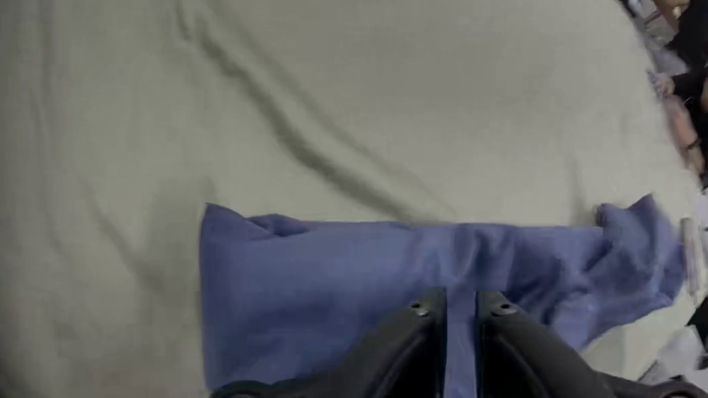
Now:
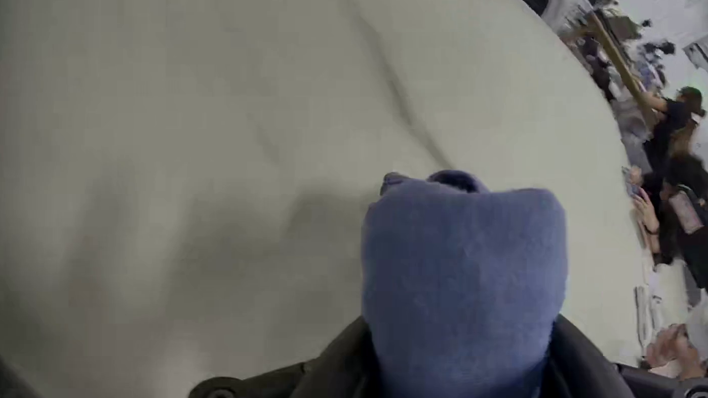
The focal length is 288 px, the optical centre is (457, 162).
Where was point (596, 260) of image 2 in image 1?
[618, 197]
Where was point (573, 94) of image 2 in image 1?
out of view
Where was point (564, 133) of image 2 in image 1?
[546, 19]
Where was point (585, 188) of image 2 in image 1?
[589, 91]
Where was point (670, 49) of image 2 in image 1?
out of view
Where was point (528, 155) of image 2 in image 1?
[460, 38]
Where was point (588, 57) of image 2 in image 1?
out of view
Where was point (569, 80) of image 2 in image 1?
out of view
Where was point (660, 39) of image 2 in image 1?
out of view
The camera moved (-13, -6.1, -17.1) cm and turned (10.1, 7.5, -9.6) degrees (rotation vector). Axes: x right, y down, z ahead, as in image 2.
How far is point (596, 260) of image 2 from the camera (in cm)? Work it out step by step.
In image 1: (618, 197)
Lens distortion: too large to triangulate
Estimated depth ≈ 51.0 cm
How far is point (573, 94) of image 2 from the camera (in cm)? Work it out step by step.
In image 1: out of view, so can't triangulate
Estimated depth ≈ 84.2 cm
